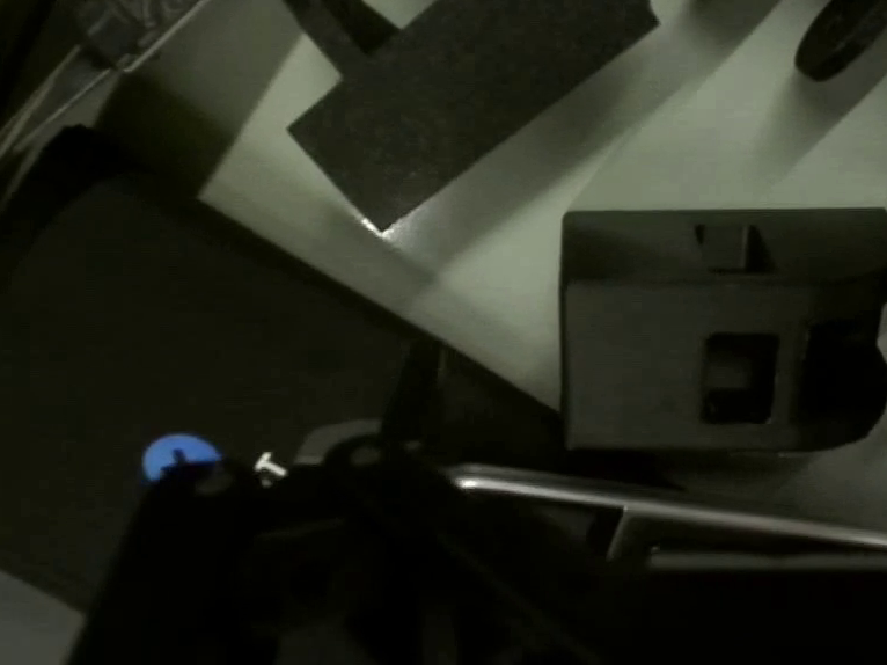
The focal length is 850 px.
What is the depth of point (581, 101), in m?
0.21
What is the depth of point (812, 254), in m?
0.19
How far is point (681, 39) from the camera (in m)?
0.20
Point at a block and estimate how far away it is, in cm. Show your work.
Position in the image: (720, 307)
Edge pixels: (562, 330), (877, 330)
Size in the image = 877 - 562 = 315 px
True size ~ 7.1 cm
Depth = focal length * true size / size in the image = 850 * 7.1 / 315 = 19.2 cm
